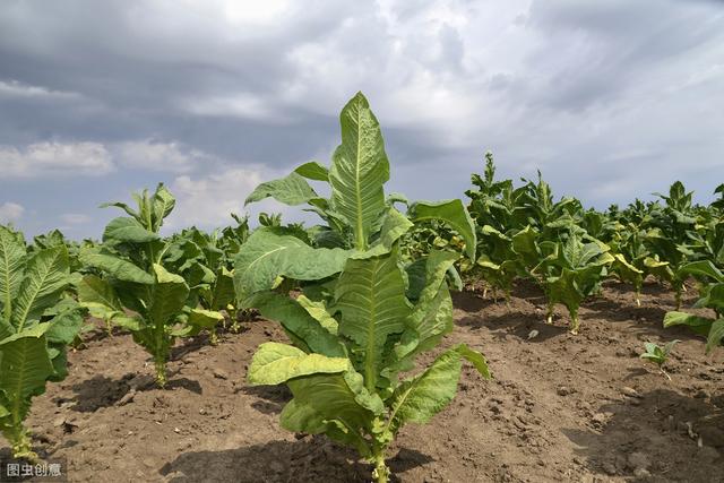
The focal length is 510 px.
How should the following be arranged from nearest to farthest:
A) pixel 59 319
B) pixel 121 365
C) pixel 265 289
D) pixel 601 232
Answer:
pixel 265 289 → pixel 59 319 → pixel 121 365 → pixel 601 232

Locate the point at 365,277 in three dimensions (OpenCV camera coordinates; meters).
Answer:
(0.02, 0.19, 2.70)

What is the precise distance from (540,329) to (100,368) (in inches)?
237

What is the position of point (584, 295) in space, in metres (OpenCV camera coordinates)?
(2.90, 0.71, 6.70)

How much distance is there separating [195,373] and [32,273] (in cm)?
238

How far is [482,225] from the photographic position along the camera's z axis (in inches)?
349

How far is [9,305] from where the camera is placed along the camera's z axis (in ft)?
12.2

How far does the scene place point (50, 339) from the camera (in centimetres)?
381

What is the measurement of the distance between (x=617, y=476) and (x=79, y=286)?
4.67 m

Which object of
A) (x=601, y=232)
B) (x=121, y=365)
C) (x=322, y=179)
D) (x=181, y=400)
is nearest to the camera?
(x=322, y=179)

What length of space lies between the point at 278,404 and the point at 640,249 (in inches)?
259

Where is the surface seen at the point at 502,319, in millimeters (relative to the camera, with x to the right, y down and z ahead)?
(2205, 1222, 8047)

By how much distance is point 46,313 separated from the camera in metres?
3.79

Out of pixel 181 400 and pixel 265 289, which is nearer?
pixel 265 289

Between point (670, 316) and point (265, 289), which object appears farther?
point (670, 316)

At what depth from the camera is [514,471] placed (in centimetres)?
357

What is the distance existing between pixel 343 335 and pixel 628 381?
3.76 meters

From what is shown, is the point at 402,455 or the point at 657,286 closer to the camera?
the point at 402,455

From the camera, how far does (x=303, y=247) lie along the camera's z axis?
2.67 metres

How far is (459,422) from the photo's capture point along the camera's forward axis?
435 cm

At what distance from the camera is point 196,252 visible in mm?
5379

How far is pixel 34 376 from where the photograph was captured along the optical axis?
3.69 meters

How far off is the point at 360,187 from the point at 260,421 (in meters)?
2.71
